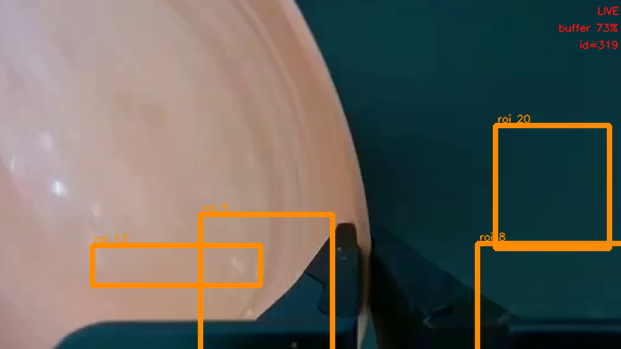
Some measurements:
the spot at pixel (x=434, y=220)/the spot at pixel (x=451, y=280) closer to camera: the spot at pixel (x=451, y=280)
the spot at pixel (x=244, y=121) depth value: 132 millimetres
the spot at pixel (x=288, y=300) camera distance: 63 millimetres
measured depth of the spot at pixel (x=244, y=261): 146 millimetres
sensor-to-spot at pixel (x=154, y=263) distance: 154 millimetres
